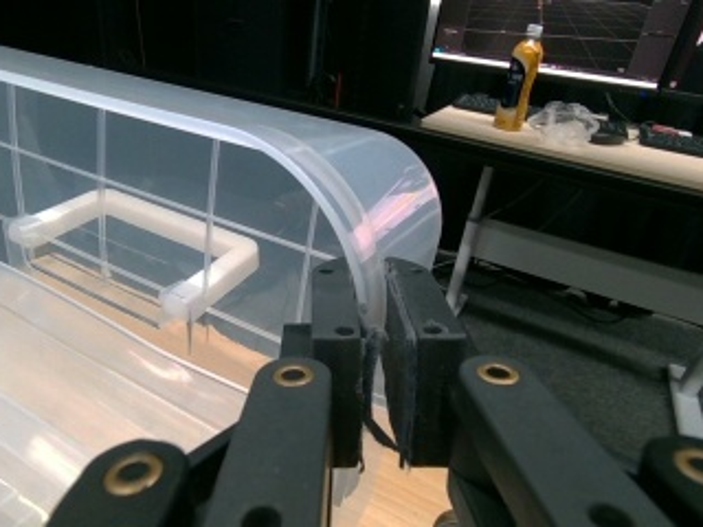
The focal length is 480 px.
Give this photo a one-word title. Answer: Gripping
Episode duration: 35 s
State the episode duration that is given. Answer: 35 s
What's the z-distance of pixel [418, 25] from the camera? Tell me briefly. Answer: It's roughly 1.47 m from the lens.
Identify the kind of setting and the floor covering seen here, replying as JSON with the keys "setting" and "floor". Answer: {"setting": "indoor workspace", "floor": "dark grey carpet"}
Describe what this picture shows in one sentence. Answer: A black gripper holds the edge of a clear plastic container with a white handle, while a bottle of amber drink stands on a desk in the background.
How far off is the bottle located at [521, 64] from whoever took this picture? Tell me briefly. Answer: Roughly 1.04 m from the viewpoint.
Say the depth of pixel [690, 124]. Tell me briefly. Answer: Estimated at 1.33 m.
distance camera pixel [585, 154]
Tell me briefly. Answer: Looks like 0.98 m.
